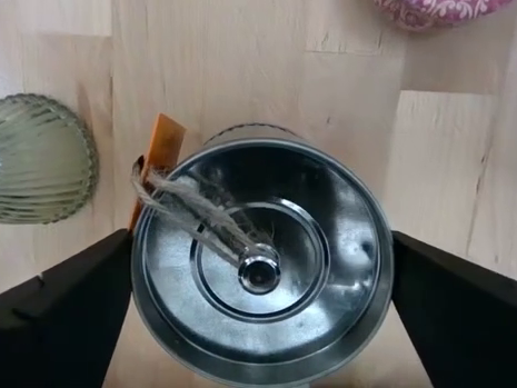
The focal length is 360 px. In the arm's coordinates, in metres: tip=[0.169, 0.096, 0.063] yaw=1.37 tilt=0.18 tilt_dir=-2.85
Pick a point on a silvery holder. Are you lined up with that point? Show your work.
Silvery holder: at (261, 260)
Where the gripper would land: (263, 247)
Offset right in the picture ≈ 0.000 m
Offset up in the picture ≈ 0.002 m
Picture right, in the arm's axes = (cos(yaw), sin(yaw)) = (cos(1.37), sin(1.37)) = (0.199, 0.980)
Picture up, in the arm's axes = (-sin(yaw), cos(yaw)) = (-0.980, 0.199)
Move = offset right · picture right + offset up · picture up = 0.000 · (0.199, 0.980) + 0.002 · (-0.980, 0.199) = (-0.002, 0.000) m
Goal = tip + move = (0.169, 0.096) + (-0.002, 0.000) = (0.167, 0.096) m
Distance to move = √((-0.002)² + 0.000²) = 0.002 m
Lined up (within 0.02 m)? 0.002 < 0.02, so yes
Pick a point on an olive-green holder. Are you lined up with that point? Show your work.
Olive-green holder: at (15, 160)
Where the gripper would land: (263, 247)
Offset right in the picture ≈ -0.104 m
Offset up in the picture ≈ 0.021 m
Picture right, in the arm's axes = (cos(yaw), sin(yaw)) = (cos(1.37), sin(1.37)) = (0.199, 0.980)
Picture up, in the arm's axes = (-sin(yaw), cos(yaw)) = (-0.980, 0.199)
Move = offset right · picture right + offset up · picture up = -0.104 · (0.199, 0.980) + 0.021 · (-0.980, 0.199) = (-0.041, -0.098) m
Goal = tip + move = (0.169, 0.096) + (-0.041, -0.098) = (0.128, -0.002) m
Distance to move = √((-0.041)² + (-0.098)²) = 0.106 m
Lined up (within 0.02 m)? 0.106 ≥ 0.02, so no
